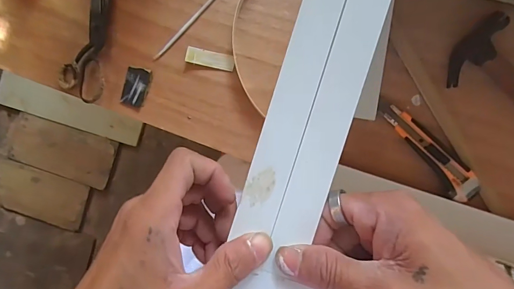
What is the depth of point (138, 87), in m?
0.52
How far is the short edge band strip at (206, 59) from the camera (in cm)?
51.2
